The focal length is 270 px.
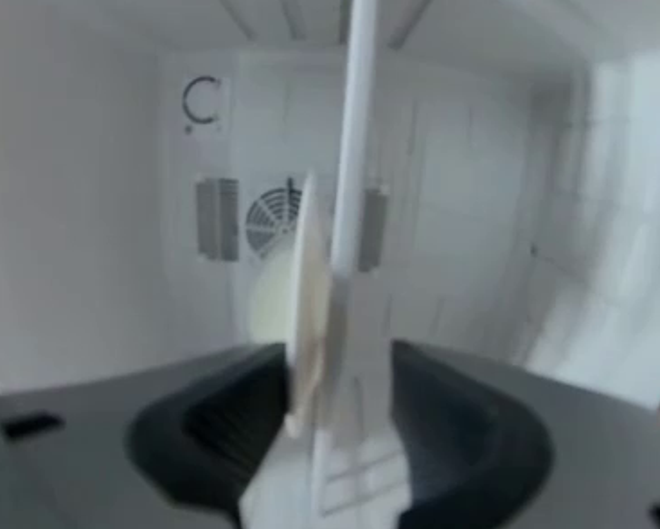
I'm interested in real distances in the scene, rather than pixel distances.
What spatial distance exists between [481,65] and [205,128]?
0.260 metres

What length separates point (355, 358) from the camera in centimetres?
31.4

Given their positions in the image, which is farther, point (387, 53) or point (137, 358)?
point (137, 358)

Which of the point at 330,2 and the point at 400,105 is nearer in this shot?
the point at 330,2

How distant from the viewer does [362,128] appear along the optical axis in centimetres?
9.0

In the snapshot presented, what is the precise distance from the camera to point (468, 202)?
9.64 inches

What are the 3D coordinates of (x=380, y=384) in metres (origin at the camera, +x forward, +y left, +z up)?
(0.296, -0.055, -0.135)

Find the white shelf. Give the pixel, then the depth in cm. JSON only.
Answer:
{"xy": [362, 51], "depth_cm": 6.6}

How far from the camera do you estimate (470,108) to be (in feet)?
0.683

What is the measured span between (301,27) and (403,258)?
0.739 feet

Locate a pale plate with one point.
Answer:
(303, 274)

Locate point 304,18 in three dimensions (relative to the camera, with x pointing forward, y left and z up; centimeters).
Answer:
(13.9, 1.8, 16.7)

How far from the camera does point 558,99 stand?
16.8 cm

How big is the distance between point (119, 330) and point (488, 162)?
0.369 metres

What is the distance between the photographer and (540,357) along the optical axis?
0.214m

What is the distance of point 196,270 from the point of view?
0.281m

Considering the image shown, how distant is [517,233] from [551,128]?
11.0 cm

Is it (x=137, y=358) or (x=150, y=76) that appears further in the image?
(x=137, y=358)

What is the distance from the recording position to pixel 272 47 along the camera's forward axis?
0.188 metres
